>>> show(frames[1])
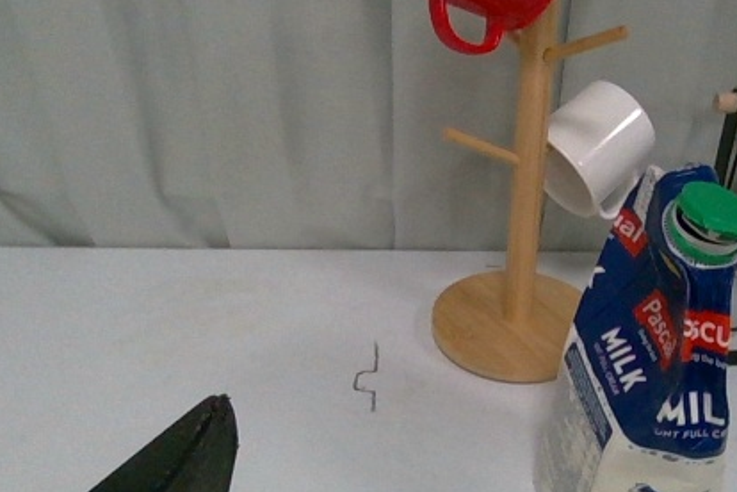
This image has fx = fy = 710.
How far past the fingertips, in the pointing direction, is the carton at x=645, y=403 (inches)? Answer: 6.0in forward.
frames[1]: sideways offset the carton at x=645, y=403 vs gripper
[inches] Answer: 3.0in to the right, more or less.
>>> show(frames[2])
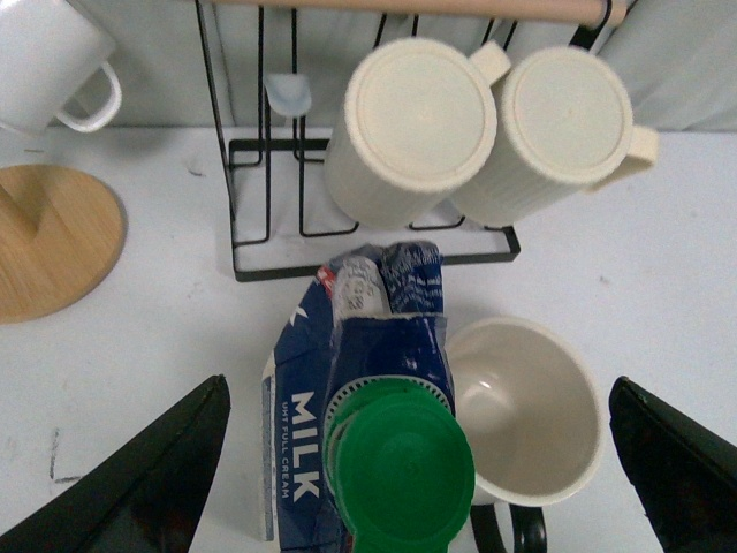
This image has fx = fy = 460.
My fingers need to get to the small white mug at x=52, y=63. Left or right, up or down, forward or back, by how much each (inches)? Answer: 6.4in to the left, 2.0in up and 6.7in forward to reach the small white mug at x=52, y=63.
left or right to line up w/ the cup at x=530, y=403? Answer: Hmm, right.
